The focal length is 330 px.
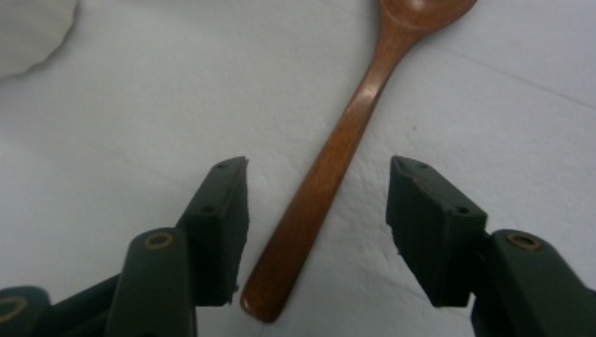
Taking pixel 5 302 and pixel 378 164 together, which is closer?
pixel 5 302

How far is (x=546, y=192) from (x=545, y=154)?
0.015 meters

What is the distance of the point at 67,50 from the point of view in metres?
0.133

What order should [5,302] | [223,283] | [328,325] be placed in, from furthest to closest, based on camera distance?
1. [328,325]
2. [223,283]
3. [5,302]

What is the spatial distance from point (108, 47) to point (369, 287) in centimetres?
14.2

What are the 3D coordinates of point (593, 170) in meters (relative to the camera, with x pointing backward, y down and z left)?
(-0.129, 0.001, -0.113)

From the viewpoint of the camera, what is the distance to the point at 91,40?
0.437 feet

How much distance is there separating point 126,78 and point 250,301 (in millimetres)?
101

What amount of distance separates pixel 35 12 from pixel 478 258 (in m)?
0.156

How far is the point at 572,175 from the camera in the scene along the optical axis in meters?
0.128

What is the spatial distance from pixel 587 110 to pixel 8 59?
22.2 centimetres

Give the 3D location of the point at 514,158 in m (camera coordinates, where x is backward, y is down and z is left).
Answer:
(-0.129, -0.004, -0.084)

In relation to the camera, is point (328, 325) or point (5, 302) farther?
point (328, 325)

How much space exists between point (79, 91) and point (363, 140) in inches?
4.60

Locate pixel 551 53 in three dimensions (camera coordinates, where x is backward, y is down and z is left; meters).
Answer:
(-0.133, -0.046, -0.101)

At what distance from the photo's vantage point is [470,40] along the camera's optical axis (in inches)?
5.24

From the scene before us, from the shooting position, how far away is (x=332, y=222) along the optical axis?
0.127 m

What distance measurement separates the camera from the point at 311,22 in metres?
0.134

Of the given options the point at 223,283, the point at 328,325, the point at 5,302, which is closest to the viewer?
the point at 5,302

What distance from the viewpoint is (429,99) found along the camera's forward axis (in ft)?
0.430

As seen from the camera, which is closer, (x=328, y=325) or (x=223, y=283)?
(x=223, y=283)

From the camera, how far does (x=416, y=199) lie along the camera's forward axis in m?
0.082

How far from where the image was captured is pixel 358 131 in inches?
4.79
